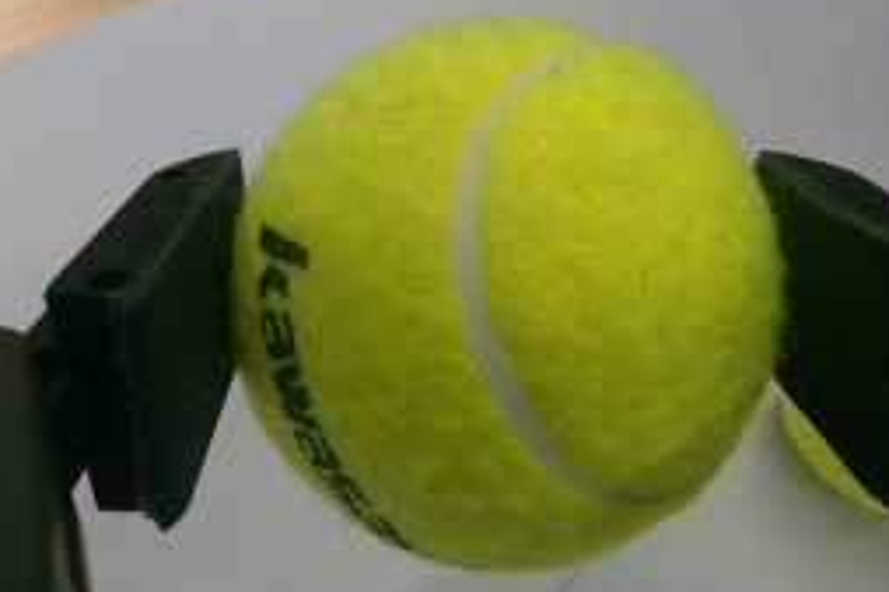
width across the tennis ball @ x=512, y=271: 6.5 centimeters.
